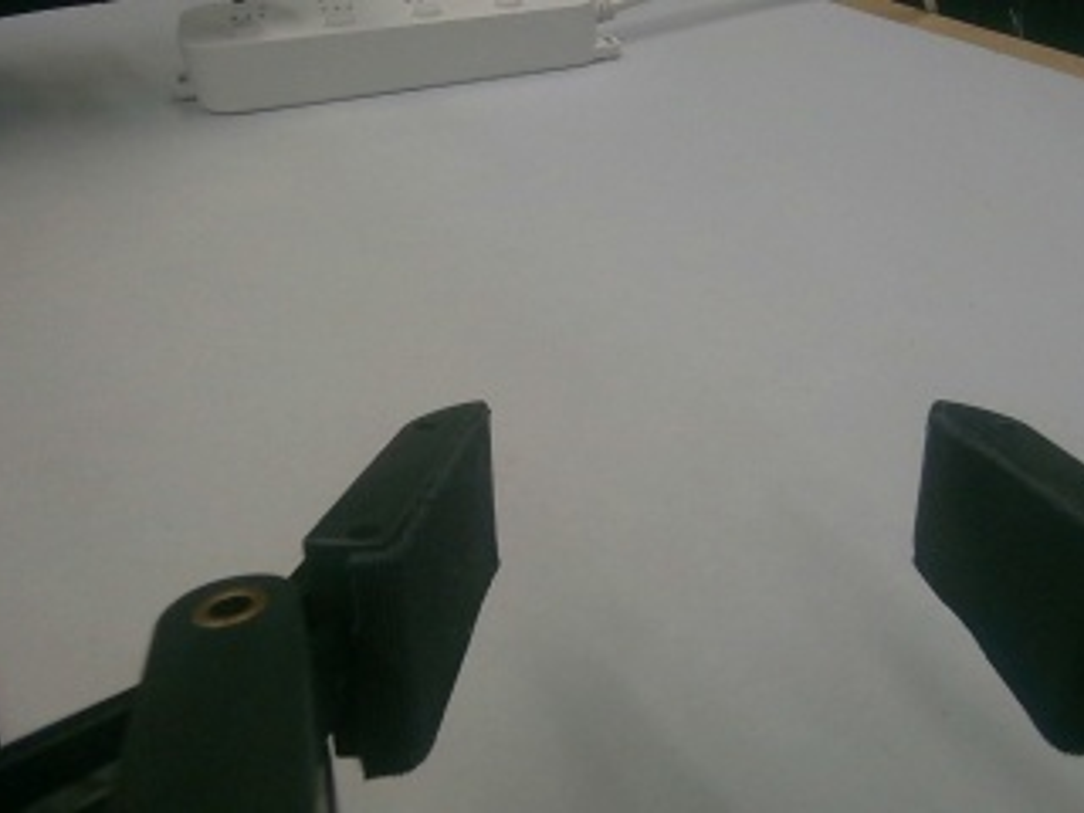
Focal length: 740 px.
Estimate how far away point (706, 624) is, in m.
0.159
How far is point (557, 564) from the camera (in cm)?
17.0
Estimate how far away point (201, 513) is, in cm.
17.8
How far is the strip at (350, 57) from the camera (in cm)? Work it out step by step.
True size ≈ 21.4 cm
Edge pixels: (181, 57), (614, 57)
Size in pixels = 614 - 181 = 433 px
Distance = focal length · true size / size in pixels = 740 · 21.4 / 433 = 36.6 cm
